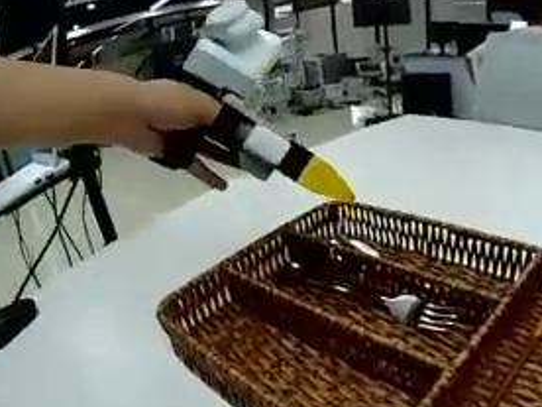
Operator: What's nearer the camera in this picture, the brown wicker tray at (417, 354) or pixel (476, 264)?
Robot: The brown wicker tray at (417, 354)
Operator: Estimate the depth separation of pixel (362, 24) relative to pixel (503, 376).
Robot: 358.5 cm
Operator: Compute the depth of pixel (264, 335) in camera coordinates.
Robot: 36.1 cm
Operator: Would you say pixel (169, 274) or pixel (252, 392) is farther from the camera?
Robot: Pixel (169, 274)
